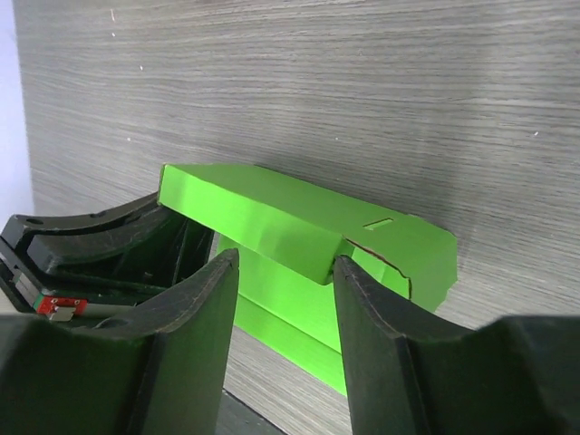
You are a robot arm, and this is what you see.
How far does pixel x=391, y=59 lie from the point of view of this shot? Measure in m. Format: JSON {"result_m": 0.199}
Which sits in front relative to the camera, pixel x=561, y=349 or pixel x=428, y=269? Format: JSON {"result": "pixel x=561, y=349"}
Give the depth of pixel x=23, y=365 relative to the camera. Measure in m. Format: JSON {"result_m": 0.035}
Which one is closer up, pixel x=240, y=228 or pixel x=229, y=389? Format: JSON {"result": "pixel x=240, y=228"}
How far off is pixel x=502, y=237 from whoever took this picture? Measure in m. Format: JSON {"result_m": 0.182}
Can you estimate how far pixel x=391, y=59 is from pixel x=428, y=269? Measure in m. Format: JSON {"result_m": 0.122}
